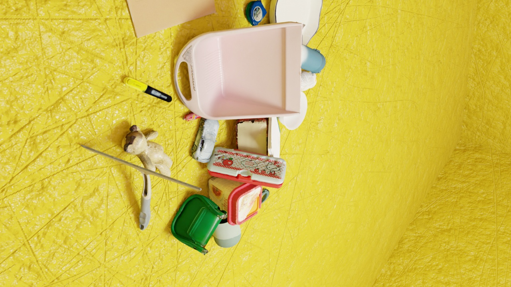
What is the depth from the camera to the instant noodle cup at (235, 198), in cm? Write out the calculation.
Edges: (208, 196), (261, 196)
True size across the view ≈ 14.4 cm
Apparent size = 261 − 208 = 53 px
Focal length ≈ 370 px
Distance from the camera = focal length × true size ÷ apparent size = 370 × 14.4 ÷ 53 = 100.5 cm
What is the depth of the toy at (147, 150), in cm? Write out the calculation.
Edges: (122, 142), (172, 161)
True size across the view ≈ 11.7 cm
Apparent size = √((172 − 122)² + (161 − 142)²) = 53 px
Distance from the camera = focal length × true size ÷ apparent size = 370 × 11.7 ÷ 53 = 81.7 cm
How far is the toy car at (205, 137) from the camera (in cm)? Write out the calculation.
Edges: (211, 119), (198, 161)
True size across the view ≈ 11.1 cm
Apparent size = √((211 − 198)² + (161 − 119)²) = 44 px
Distance from the camera = focal length × true size ÷ apparent size = 370 × 11.1 ÷ 44 = 93.3 cm
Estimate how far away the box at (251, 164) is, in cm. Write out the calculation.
Edges: (208, 161), (285, 176)
True size across the view ≈ 20.2 cm
Apparent size = √((285 − 208)² + (176 − 161)²) = 78 px
Distance from the camera = focal length × true size ÷ apparent size = 370 × 20.2 ÷ 78 = 95.8 cm
